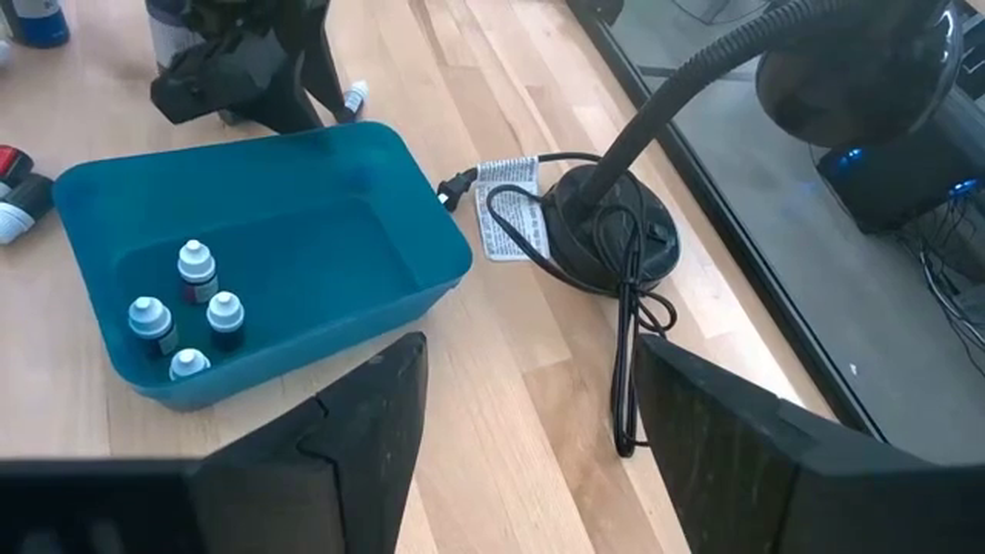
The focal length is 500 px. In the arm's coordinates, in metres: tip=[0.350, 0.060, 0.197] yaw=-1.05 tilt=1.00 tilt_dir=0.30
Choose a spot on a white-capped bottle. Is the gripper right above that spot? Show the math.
White-capped bottle: at (196, 262)
Where the gripper would land: (389, 516)
Gap right in the picture ≈ -0.124 m
Gap up in the picture ≈ 0.108 m
Picture right, in the arm's axes = (cos(yaw), sin(yaw)) = (cos(-1.05), sin(-1.05)) = (0.498, -0.867)
Picture up, in the arm's axes = (-sin(yaw), cos(yaw)) = (0.867, 0.498)
Move = gap right * picture right + gap up * picture up = -0.124 * (0.498, -0.867) + 0.108 * (0.867, 0.498) = (0.032, 0.161) m
Target = tip + move = (0.350, 0.060) + (0.032, 0.161) = (0.382, 0.221) m
Distance to move = sqrt(0.032^2 + 0.161^2) = 0.164 m
Lined up (within 0.02 m)? 0.164 >= 0.02, so no
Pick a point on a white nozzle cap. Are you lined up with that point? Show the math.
White nozzle cap: at (148, 313)
Where the gripper would land: (389, 516)
Gap right in the picture ≈ -0.139 m
Gap up in the picture ≈ 0.081 m
Picture right, in the arm's axes = (cos(yaw), sin(yaw)) = (cos(-1.05), sin(-1.05)) = (0.498, -0.867)
Picture up, in the arm's axes = (-sin(yaw), cos(yaw)) = (0.867, 0.498)
Move = gap right * picture right + gap up * picture up = -0.139 * (0.498, -0.867) + 0.081 * (0.867, 0.498) = (0.001, 0.161) m
Target = tip + move = (0.350, 0.060) + (0.001, 0.161) = (0.351, 0.221) m
Distance to move = sqrt(0.001^2 + 0.161^2) = 0.161 m
Lined up (within 0.02 m)? 0.161 >= 0.02, so no
